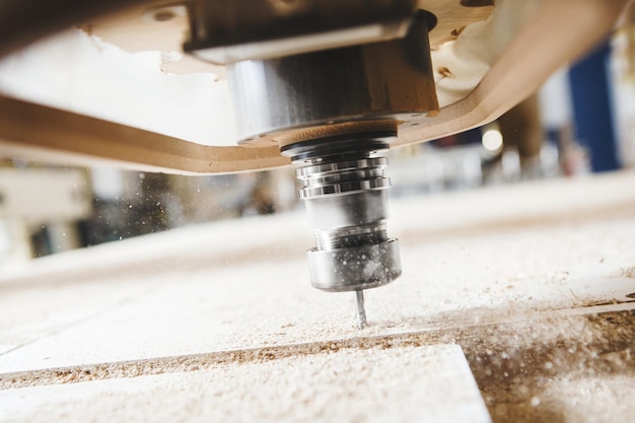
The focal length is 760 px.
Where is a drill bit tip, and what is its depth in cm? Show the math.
Pixel: (360, 308)
Opposite edges: (359, 289), (361, 328)
Size in pixels = √((361 - 359)² + (328 - 289)²) = 39 px
Physical size ≈ 2.4 cm
Depth = focal length × physical size / size in pixels = 760 × 2.4 / 39 = 46.8 cm
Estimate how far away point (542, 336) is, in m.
0.44
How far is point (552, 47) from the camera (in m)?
0.36
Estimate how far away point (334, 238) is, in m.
0.45
